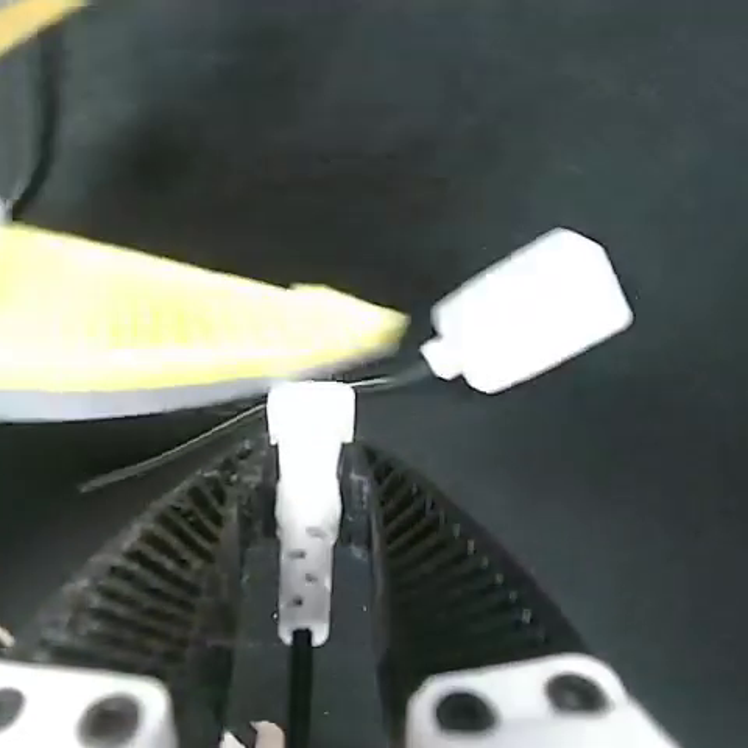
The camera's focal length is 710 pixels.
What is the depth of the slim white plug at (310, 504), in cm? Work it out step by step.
True span ≈ 4.6 cm
Edge pixels: (310, 382), (310, 631)
Apparent span = 631 - 382 = 249 px
Distance = focal length × true span / apparent span = 710 × 4.6 / 249 = 13.1 cm
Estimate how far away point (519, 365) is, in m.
0.211
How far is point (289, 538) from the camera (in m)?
0.126
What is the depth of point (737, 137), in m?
0.210
